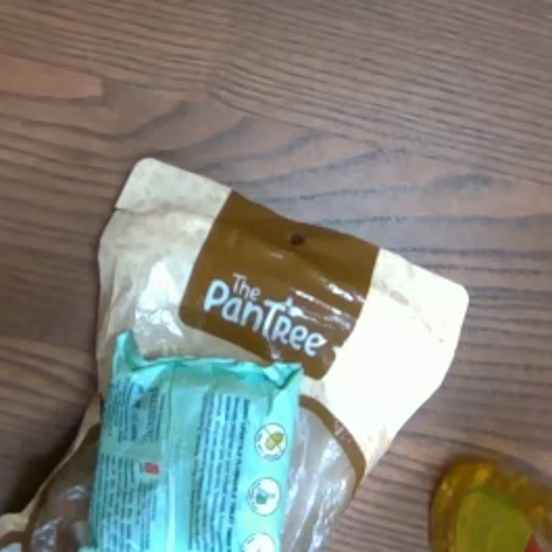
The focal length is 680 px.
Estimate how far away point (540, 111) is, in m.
0.322
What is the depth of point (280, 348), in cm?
26.8
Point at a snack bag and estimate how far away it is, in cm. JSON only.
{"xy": [251, 296], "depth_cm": 27.0}
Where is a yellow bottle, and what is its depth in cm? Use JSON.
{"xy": [492, 517], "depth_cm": 26.1}
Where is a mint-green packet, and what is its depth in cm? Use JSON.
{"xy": [182, 550], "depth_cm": 24.6}
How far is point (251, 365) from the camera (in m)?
0.254
